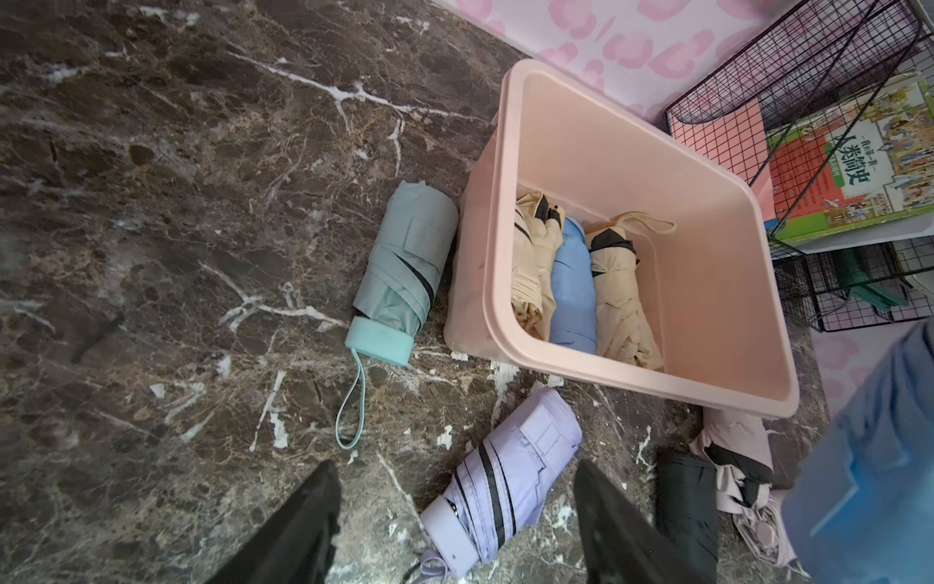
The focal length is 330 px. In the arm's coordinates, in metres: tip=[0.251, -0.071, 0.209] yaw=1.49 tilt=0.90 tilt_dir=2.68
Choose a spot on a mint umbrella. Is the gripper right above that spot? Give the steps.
Mint umbrella: at (404, 263)
Spot straight below the gripper: (353, 437)
Offset right in the picture: about 0.023 m
Offset up in the picture: about 0.131 m
Picture right, in the arm's axes = (cos(yaw), sin(yaw)) = (cos(1.49), sin(1.49)) = (0.081, 0.997)
Picture up, in the arm's axes = (-sin(yaw), cos(yaw)) = (-0.997, 0.081)
Move = offset right * picture right + offset up * picture up = 0.023 * (0.081, 0.997) + 0.131 * (-0.997, 0.081) = (-0.129, 0.034) m
New position = tip + move = (0.251, -0.071) + (-0.129, 0.034) = (0.122, -0.037) m
Length of the move = sqrt((-0.129)^2 + 0.034^2) = 0.133 m
Lined up (within 0.02 m)? 0.133 >= 0.02, so no
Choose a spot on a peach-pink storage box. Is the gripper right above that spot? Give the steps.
Peach-pink storage box: at (642, 146)
Spot straight below the gripper: (353, 437)
Offset right in the picture: about 0.204 m
Offset up in the picture: about 0.226 m
Picture right, in the arm's axes = (cos(yaw), sin(yaw)) = (cos(1.49), sin(1.49)) = (0.081, 0.997)
Picture up, in the arm's axes = (-sin(yaw), cos(yaw)) = (-0.997, 0.081)
Move = offset right * picture right + offset up * picture up = 0.204 * (0.081, 0.997) + 0.226 * (-0.997, 0.081) = (-0.209, 0.222) m
New position = tip + move = (0.251, -0.071) + (-0.209, 0.222) = (0.042, 0.151) m
Length of the move = sqrt((-0.209)^2 + 0.222^2) = 0.305 m
Lined up (within 0.02 m)? 0.305 >= 0.02, so no
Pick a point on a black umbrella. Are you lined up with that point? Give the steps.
Black umbrella: at (687, 505)
Spot straight below the gripper: (353, 437)
Offset right in the picture: about 0.339 m
Offset up in the picture: about -0.067 m
Picture right, in the arm's axes = (cos(yaw), sin(yaw)) = (cos(1.49), sin(1.49)) = (0.081, 0.997)
Picture up, in the arm's axes = (-sin(yaw), cos(yaw)) = (-0.997, 0.081)
Move = offset right * picture right + offset up * picture up = 0.339 * (0.081, 0.997) + (-0.067) * (-0.997, 0.081) = (0.094, 0.333) m
New position = tip + move = (0.251, -0.071) + (0.094, 0.333) = (0.345, 0.262) m
Length of the move = sqrt(0.094^2 + 0.333^2) = 0.346 m
Lined up (within 0.02 m)? 0.346 >= 0.02, so no
